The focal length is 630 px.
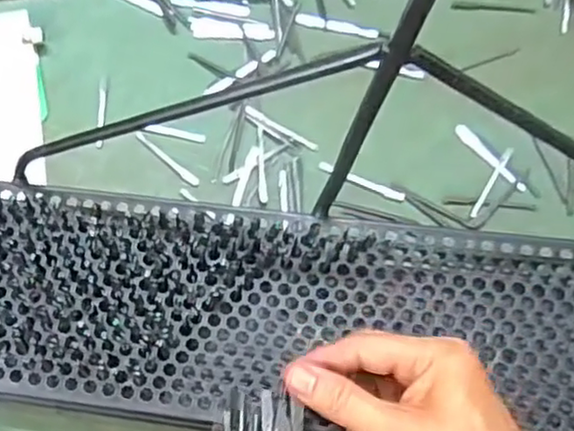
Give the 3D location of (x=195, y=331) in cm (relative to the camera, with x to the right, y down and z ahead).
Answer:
(-5.8, 7.3, 38.5)

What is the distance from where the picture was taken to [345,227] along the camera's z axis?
0.424 metres

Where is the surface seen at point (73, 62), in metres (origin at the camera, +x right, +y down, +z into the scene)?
(-0.185, -0.132, 0.537)

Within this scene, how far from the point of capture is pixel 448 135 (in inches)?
21.70

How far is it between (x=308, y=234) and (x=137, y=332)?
0.416 ft

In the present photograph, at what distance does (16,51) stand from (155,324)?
0.295 metres

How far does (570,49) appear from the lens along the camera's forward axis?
0.601 meters

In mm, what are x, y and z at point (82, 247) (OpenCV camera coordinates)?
(-133, 21, 393)

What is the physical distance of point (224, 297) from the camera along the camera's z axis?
39.7 cm

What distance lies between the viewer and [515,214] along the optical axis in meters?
0.527

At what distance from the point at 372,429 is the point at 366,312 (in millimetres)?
112

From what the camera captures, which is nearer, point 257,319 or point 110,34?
point 257,319

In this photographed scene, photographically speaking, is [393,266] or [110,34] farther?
[110,34]

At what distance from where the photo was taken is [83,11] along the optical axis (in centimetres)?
56.0

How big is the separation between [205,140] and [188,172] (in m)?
0.031

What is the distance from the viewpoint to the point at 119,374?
0.366m

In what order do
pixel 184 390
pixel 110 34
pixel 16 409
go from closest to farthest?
pixel 184 390 → pixel 16 409 → pixel 110 34

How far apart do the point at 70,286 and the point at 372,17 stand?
1.184ft

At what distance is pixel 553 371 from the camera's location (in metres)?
0.408

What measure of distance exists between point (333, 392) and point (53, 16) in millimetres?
426

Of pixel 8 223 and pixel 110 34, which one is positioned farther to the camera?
pixel 110 34

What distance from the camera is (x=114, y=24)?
1.839 feet

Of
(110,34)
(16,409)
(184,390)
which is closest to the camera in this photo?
(184,390)
